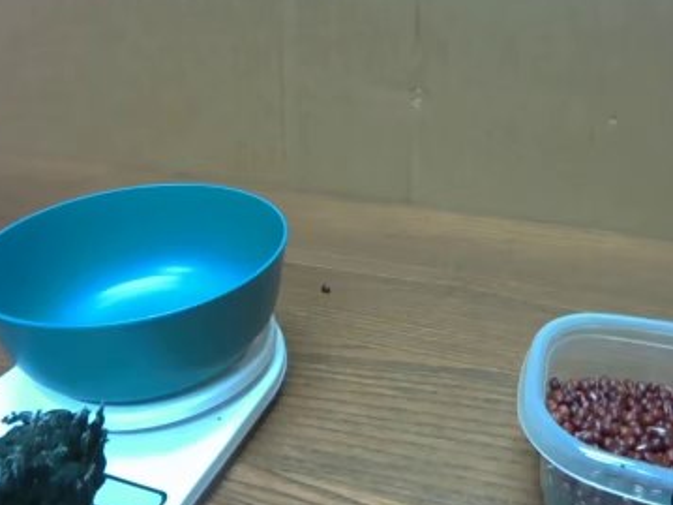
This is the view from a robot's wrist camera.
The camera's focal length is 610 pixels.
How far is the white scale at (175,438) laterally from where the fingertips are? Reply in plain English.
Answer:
To be in line with the white scale at (175,438), the fingertips should slide 11.8cm to the left.
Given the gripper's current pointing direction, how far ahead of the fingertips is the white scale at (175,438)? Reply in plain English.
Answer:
To be level with the white scale at (175,438), the gripper must still advance 16.4cm.
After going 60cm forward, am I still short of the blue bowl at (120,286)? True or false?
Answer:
false
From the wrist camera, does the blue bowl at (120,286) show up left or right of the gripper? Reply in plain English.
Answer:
The lateral correction needed for the blue bowl at (120,286) is to the left.
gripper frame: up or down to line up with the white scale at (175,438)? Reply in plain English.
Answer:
In the end effector's frame, the vertical direction toward the white scale at (175,438) is down.
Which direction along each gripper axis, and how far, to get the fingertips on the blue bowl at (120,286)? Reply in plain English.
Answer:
The fingertips will meet the blue bowl at (120,286) after a gripper-frame move of 18.6cm to the left, 13.3cm down and 27.1cm forward.
